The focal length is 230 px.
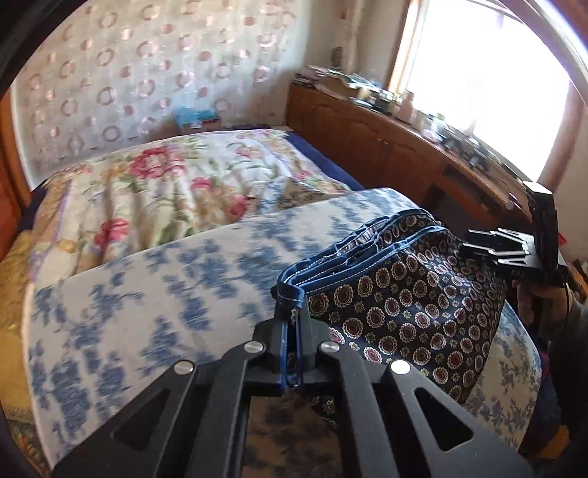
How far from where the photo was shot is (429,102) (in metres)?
1.235

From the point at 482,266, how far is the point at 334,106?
5.320ft

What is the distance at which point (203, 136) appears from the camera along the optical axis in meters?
1.033

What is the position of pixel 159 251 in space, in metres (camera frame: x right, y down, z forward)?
(-0.134, 0.007, 0.200)

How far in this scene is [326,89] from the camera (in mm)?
1462

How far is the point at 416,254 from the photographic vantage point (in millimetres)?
220

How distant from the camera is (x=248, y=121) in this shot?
176.1cm

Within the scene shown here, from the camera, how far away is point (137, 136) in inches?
51.53

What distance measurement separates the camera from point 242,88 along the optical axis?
59.52 inches

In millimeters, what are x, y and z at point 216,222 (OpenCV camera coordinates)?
(-216, -63, 620)

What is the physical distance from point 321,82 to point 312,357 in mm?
1961

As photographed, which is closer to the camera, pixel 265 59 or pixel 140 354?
pixel 140 354

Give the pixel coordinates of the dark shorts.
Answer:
(404, 298)

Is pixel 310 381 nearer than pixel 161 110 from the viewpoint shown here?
Yes

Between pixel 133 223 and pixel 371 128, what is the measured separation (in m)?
1.404

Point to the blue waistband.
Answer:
(294, 291)

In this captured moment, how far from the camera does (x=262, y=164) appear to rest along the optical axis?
912mm

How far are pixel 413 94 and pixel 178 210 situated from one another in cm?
159.0
